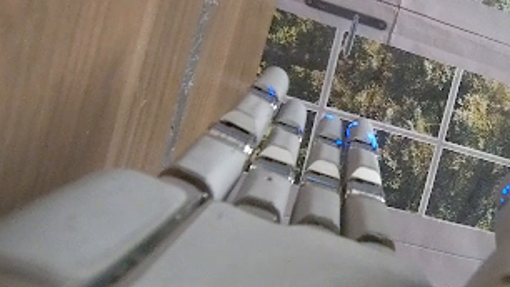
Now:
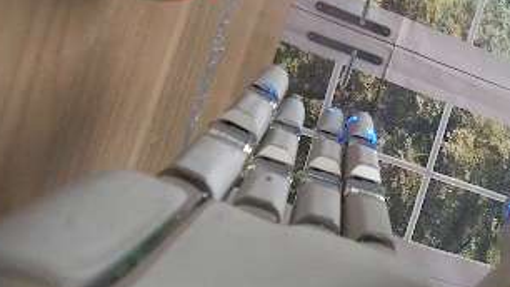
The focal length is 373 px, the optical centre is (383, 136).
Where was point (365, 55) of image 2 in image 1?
[368, 20]
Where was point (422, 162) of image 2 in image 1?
[433, 132]
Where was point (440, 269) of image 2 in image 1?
[457, 242]
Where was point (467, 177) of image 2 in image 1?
[481, 145]
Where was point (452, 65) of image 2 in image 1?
[461, 27]
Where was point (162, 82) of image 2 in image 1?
[148, 32]
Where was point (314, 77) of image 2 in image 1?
[314, 46]
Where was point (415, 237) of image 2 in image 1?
[429, 211]
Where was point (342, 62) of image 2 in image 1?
[344, 28]
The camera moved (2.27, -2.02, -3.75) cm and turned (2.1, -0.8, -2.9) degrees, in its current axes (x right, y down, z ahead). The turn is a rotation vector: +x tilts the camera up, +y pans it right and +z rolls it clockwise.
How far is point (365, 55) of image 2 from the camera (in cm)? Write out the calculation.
Match in image 1: (368, 20)
Lens distortion: small, but non-square pixels can throw off triangulation
Estimated depth ≈ 60.8 cm
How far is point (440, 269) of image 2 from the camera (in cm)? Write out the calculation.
Match in image 1: (457, 242)
Lens distortion: small, but non-square pixels can throw off triangulation
Estimated depth ≈ 66.0 cm
